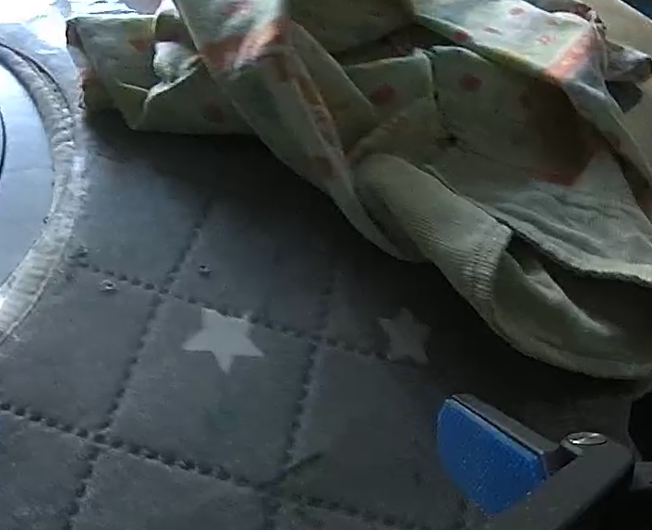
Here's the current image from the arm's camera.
(1) How far off is the spot at (17, 178) from whoever took this picture?
Solution: 9.8 inches.
(2) Which of the spot at (563, 503) and the spot at (247, 258) is at the front, depth-wise?
Solution: The spot at (563, 503).
(3) Depth to the spot at (365, 249), please.
Solution: 9.9 inches.
(4) Depth to the spot at (121, 249), please.
Solution: 9.1 inches.
(5) Let me know the depth of the spot at (489, 118).
Solution: 11.8 inches.
(6) Give me the depth of the spot at (52, 469).
Solution: 6.7 inches.
(7) how far the spot at (121, 249) from the spot at (17, 178)
Solution: 2.4 inches.
